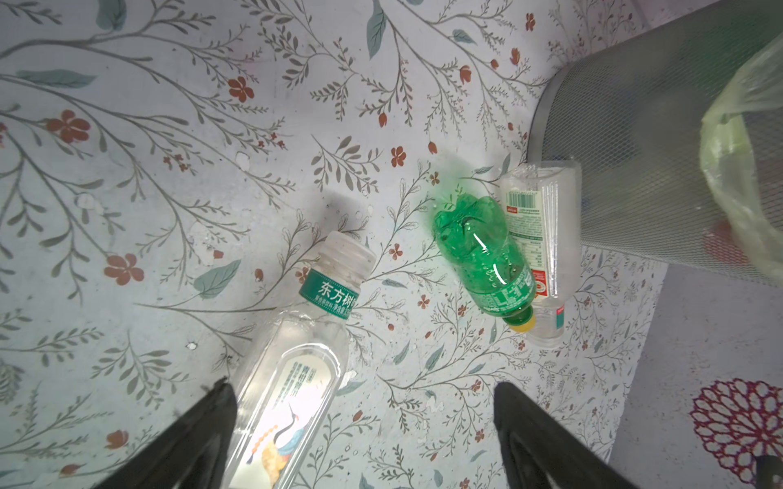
is the white cap at (341,248) left or right of the green bottle in this picture?

Left

If the white cap at (341,248) stays put, does the red label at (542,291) need a nudge closer to the camera or farther from the camera to meet it?

Closer

In the photo, does the red label lie right or left of the white cap at (341,248)?

Right

